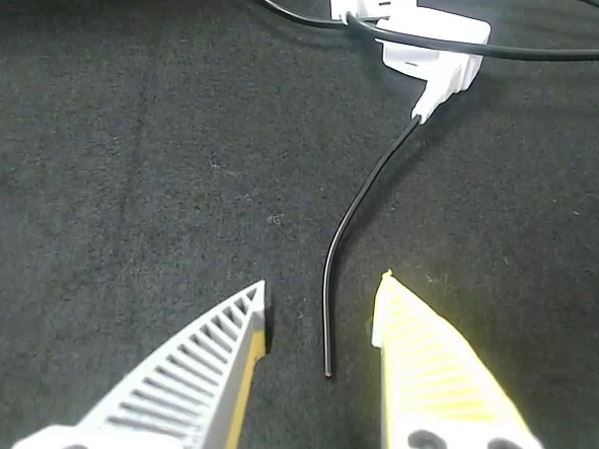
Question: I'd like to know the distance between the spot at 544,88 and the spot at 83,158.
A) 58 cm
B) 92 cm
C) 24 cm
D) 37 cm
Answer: C)

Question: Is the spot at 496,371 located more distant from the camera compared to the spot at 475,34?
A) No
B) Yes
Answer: A)

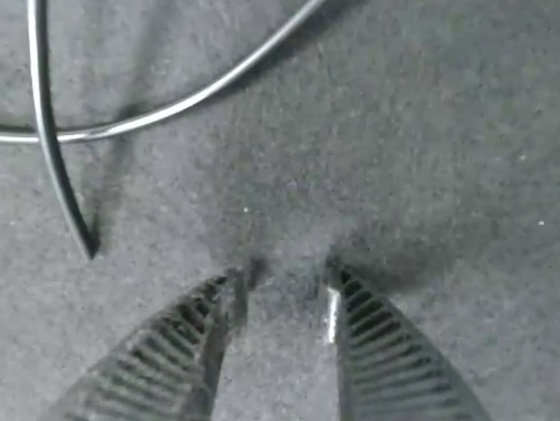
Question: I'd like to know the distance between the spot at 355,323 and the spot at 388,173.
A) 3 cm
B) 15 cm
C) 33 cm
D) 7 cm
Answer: A)

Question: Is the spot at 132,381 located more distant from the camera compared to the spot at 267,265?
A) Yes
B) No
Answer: B)

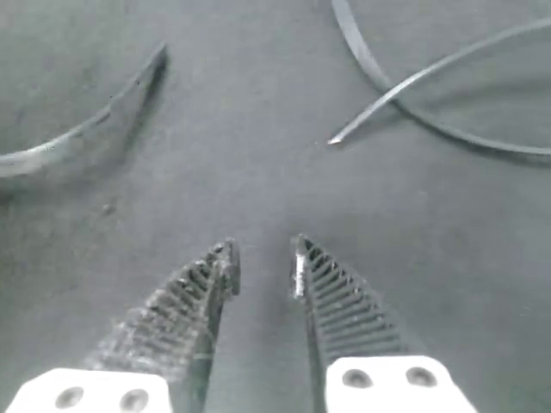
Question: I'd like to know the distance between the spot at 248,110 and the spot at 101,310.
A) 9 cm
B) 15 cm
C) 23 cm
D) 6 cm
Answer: A)

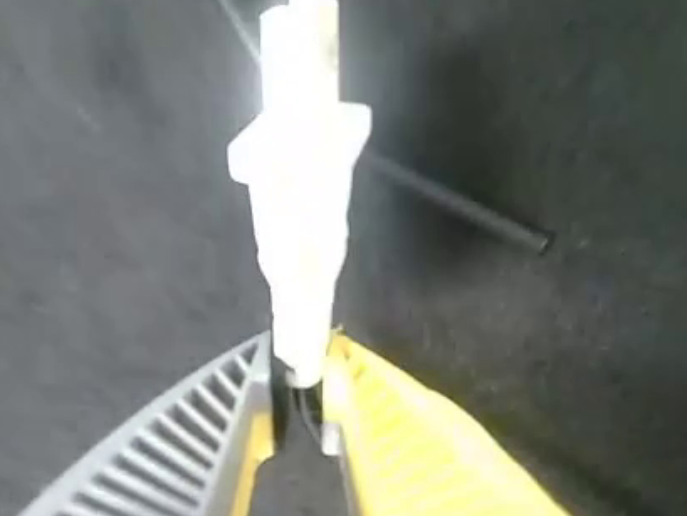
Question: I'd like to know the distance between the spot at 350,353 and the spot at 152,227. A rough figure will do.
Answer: 5 cm

